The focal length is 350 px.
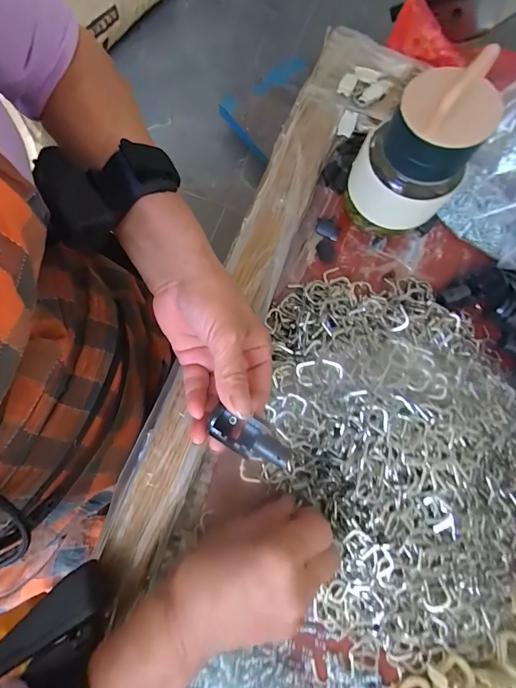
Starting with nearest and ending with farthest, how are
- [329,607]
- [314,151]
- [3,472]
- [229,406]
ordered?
[229,406]
[3,472]
[329,607]
[314,151]

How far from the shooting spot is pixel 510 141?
0.280 meters

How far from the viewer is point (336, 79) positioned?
0.331 metres

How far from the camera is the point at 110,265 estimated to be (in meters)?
0.351

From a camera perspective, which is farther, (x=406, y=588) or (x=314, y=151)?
(x=314, y=151)

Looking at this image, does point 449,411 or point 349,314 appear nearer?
point 449,411

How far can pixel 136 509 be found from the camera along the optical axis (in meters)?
0.253

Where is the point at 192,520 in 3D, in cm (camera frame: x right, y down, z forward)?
(-5.0, 13.1, 26.7)

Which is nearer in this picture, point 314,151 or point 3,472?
point 3,472

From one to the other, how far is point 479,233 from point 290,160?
0.181 m

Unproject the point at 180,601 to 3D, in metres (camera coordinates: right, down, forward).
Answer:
(-0.043, 0.141, 0.199)

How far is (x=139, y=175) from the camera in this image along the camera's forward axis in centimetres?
21.3

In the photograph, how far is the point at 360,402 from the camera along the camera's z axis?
251 millimetres

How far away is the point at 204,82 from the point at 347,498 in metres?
1.652

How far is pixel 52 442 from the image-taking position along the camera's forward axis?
264 millimetres

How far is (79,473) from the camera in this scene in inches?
11.85

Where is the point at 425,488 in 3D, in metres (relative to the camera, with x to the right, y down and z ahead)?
(0.112, 0.097, 0.251)

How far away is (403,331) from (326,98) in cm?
23.6

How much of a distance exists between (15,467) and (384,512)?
25.5cm

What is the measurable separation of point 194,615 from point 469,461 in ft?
0.649

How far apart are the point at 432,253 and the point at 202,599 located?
320 millimetres

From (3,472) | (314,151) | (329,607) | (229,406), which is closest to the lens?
(229,406)

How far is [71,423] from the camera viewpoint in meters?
0.275
